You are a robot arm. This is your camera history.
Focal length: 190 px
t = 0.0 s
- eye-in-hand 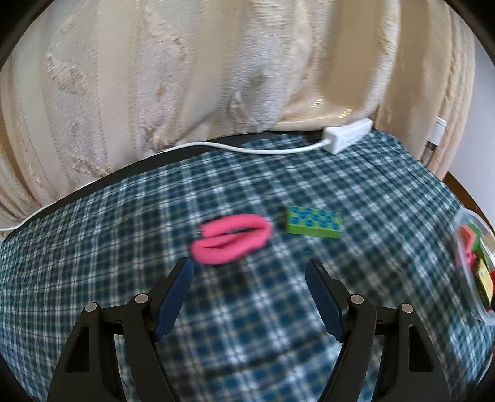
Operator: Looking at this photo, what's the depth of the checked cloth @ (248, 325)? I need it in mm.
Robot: about 142 millimetres
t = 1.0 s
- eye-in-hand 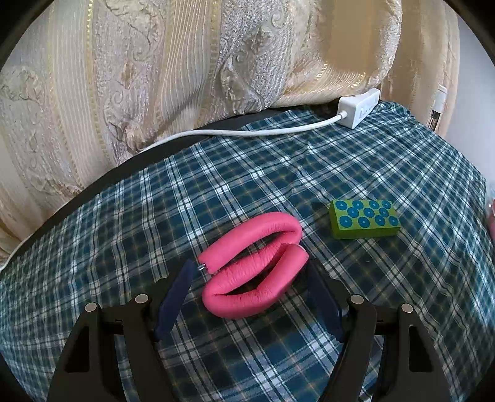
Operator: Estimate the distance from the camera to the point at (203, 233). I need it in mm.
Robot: about 152 millimetres
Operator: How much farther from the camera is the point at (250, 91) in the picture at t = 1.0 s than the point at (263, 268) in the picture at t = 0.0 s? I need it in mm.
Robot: 32 millimetres
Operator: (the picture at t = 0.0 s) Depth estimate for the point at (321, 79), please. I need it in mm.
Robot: about 304 millimetres
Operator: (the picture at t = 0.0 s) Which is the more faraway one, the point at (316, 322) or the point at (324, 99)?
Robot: the point at (324, 99)
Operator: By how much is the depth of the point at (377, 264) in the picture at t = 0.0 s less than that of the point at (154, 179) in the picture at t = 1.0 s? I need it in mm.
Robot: 35 millimetres
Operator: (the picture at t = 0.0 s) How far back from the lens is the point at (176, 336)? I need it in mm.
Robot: about 132 millimetres
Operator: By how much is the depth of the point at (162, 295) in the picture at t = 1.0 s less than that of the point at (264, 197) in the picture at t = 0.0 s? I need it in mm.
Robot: 170 millimetres
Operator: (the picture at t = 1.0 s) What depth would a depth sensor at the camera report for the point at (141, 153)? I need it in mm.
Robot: about 240 millimetres
